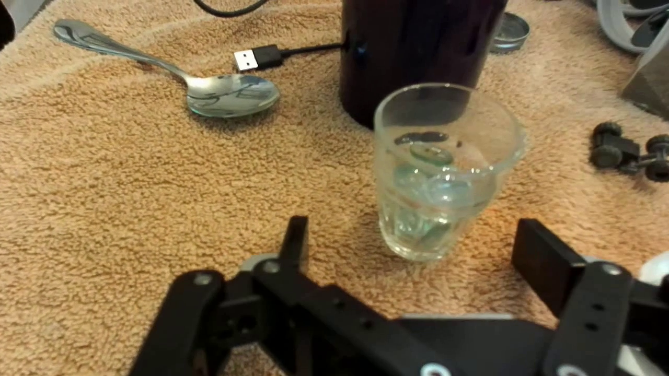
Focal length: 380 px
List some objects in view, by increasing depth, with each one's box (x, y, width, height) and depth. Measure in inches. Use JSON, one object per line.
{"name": "clear drinking glass", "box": [374, 83, 151, 178], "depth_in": 6.2}
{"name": "dark purple cup", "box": [339, 0, 168, 128], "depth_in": 7.1}
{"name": "metal spoon", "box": [53, 19, 227, 99], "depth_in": 8.2}
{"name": "black USB cable", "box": [193, 0, 149, 71], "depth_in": 9.9}
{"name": "round metal lid", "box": [490, 12, 40, 42], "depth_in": 11.3}

